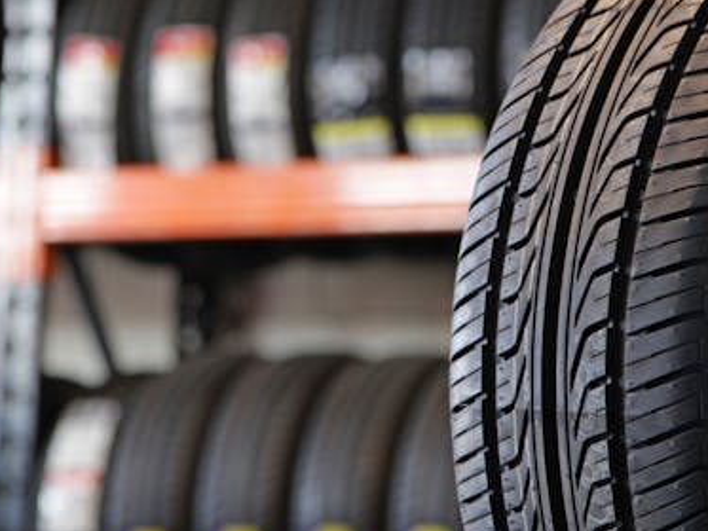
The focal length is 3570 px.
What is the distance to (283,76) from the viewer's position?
5.74 m

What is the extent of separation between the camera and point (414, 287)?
23.6 ft

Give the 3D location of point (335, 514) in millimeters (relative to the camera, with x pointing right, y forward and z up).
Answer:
(-29, 5528, -386)

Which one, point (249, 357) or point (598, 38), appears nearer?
point (598, 38)

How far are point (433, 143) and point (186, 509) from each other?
2.29ft

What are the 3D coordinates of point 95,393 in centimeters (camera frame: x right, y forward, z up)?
(-44, 605, -22)

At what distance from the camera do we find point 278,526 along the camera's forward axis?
557 centimetres

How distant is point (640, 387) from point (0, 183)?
364 cm

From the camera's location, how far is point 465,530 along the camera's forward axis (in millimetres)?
2670

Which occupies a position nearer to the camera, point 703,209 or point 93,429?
point 703,209

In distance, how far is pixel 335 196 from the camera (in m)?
5.61

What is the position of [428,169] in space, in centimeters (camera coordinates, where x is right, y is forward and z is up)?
(11, 550, 15)

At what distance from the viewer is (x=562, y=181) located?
2537mm

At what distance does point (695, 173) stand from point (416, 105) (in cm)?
322

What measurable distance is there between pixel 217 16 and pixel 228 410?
655mm

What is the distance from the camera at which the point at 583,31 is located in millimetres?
2725

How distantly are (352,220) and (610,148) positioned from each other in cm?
314

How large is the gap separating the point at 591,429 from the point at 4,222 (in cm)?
358

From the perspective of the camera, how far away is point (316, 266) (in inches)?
288

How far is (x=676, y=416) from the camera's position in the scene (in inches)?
92.1
